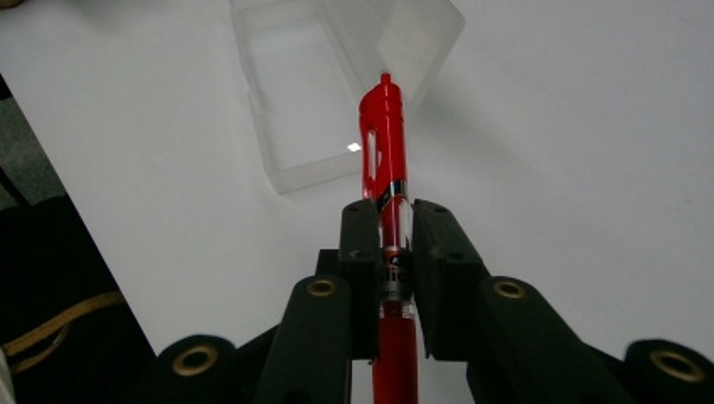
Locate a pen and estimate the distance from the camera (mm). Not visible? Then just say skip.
[384, 143], 109 mm
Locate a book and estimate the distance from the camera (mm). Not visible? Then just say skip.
skip
